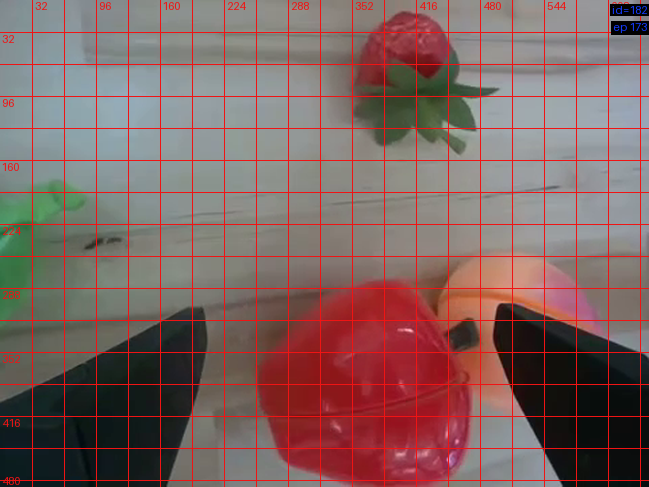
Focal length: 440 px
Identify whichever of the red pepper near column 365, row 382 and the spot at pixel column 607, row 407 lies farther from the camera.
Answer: the red pepper near column 365, row 382
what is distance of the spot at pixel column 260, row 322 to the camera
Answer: roughly 14.9 cm
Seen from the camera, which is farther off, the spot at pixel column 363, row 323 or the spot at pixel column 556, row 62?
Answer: the spot at pixel column 556, row 62
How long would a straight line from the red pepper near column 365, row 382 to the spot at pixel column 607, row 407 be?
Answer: roughly 5.0 cm
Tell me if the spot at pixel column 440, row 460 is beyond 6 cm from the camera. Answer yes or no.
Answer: yes
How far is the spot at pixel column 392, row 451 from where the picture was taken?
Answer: roughly 10.8 cm
